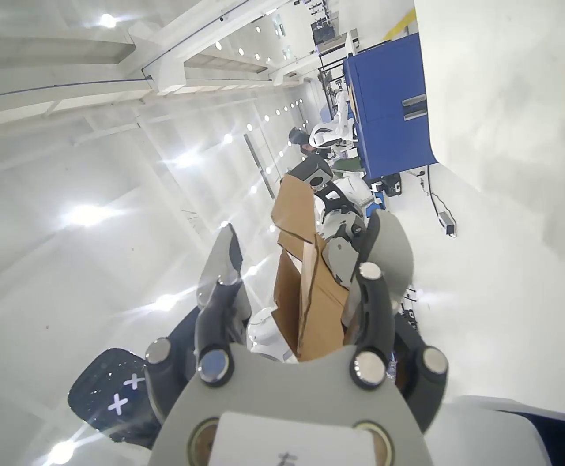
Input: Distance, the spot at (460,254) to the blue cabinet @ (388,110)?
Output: 1.90 m
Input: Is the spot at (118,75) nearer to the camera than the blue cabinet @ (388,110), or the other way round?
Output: the blue cabinet @ (388,110)
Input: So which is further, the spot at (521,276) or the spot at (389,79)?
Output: the spot at (521,276)
